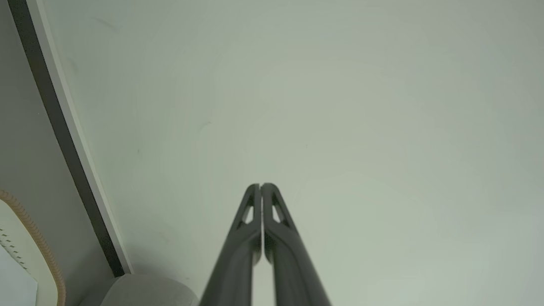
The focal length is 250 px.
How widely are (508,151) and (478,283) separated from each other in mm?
502

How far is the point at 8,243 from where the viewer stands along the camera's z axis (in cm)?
34.6

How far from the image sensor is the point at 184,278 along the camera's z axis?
0.797 m

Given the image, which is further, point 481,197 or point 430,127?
point 481,197

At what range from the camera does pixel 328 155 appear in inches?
24.25

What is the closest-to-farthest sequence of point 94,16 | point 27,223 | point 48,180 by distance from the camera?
point 27,223 → point 94,16 → point 48,180

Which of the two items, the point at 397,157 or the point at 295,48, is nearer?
the point at 295,48

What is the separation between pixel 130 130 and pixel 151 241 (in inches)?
14.46

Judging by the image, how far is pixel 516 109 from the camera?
575mm

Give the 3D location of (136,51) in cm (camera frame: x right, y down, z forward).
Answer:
(-28.3, -21.1, 49.8)

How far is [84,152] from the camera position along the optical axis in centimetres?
57.8

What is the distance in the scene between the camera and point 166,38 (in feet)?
1.613

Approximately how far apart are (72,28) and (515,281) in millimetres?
1461

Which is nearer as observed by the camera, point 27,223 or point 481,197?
point 27,223

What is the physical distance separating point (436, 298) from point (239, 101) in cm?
97.3

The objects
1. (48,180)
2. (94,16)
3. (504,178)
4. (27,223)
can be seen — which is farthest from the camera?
(504,178)

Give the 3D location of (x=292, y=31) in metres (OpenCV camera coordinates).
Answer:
(0.040, -0.239, 0.499)

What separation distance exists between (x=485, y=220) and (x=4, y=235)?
110.9cm

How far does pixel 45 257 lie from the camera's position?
0.371m

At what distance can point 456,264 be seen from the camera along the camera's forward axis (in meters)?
0.779

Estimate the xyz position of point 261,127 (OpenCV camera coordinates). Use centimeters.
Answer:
(-2.5, -5.9, 57.9)

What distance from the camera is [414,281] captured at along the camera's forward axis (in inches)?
32.31

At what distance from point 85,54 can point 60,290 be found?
474 mm
